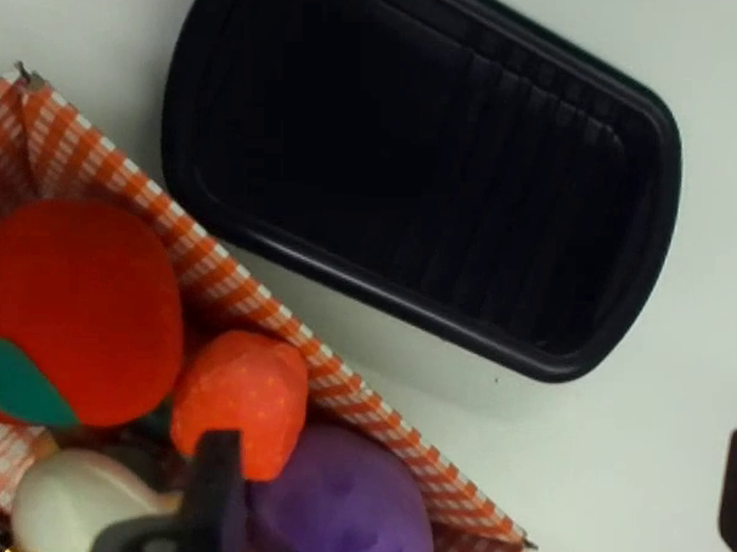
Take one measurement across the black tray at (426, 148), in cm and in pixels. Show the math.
True size ≈ 25.6 cm
Edge pixels: (181, 28), (667, 252)
Apparent size = √((667 − 181)² + (252 − 28)²) = 535 px
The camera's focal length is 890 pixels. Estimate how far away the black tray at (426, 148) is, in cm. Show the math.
Distance from the camera = focal length × true size / apparent size = 890 × 25.6 / 535 = 42.6 cm
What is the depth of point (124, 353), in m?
0.281
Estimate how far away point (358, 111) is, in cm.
42.5
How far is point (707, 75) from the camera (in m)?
0.475
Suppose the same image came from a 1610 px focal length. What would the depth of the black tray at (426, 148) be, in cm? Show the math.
Distance from the camera = focal length × true size / apparent size = 1610 × 25.6 / 535 = 77.0 cm
